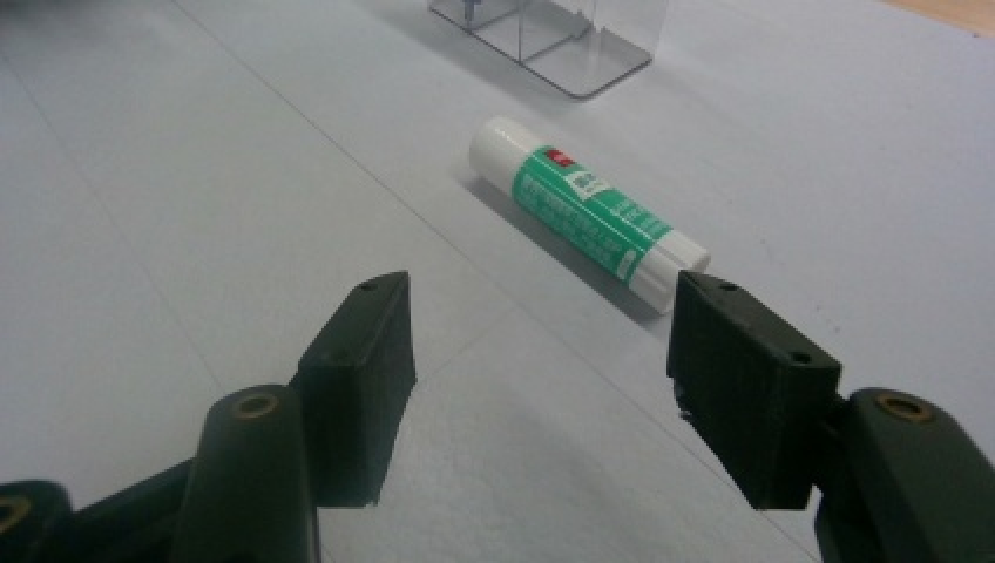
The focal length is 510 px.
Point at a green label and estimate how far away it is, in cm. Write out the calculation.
Position in the image: (578, 205)
Edges: (565, 238), (606, 184)
Size in pixels = √((606 − 565)² + (238 − 184)²) = 68 px
Real size ≈ 2.3 cm
Depth = focal length × real size / size in pixels = 510 × 2.3 / 68 = 17.2 cm
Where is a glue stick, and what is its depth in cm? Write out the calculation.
Position in the image: (623, 238)
Edges: (563, 236), (605, 182)
Size in pixels = √((605 − 563)² + (236 − 182)²) = 68 px
Real size ≈ 2.3 cm
Depth = focal length × real size / size in pixels = 510 × 2.3 / 68 = 17.2 cm
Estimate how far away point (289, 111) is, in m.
0.24
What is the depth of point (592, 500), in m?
0.14
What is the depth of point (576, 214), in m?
0.18
